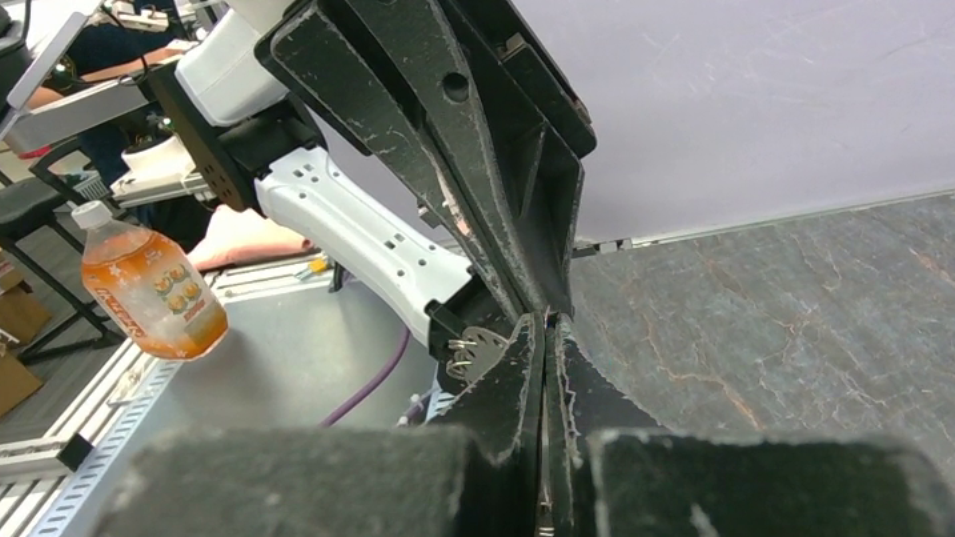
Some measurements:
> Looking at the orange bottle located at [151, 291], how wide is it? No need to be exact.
10 cm
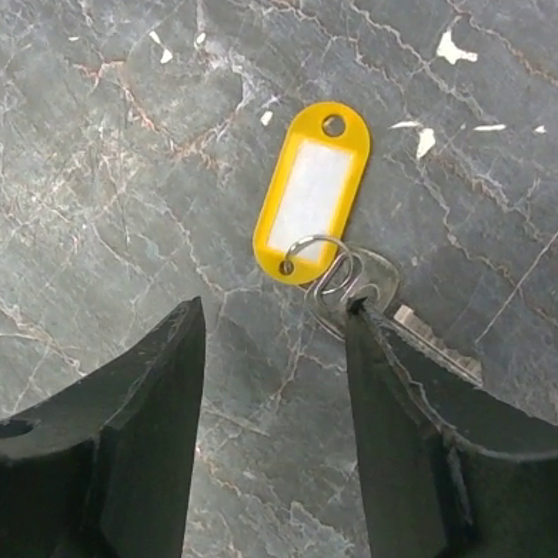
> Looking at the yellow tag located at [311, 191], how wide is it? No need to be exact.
2 cm
